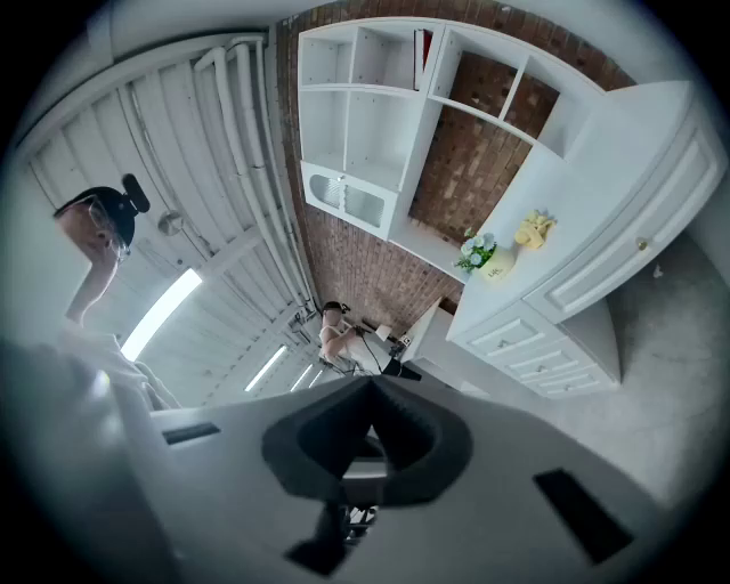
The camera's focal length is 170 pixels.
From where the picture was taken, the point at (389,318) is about 93.0 in away.
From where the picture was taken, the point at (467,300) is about 28.6 in away.
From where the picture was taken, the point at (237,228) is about 63.6 in away.
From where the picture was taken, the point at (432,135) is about 24.9 in away.
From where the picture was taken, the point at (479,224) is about 34.6 in away.
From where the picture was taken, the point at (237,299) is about 82.7 in away.
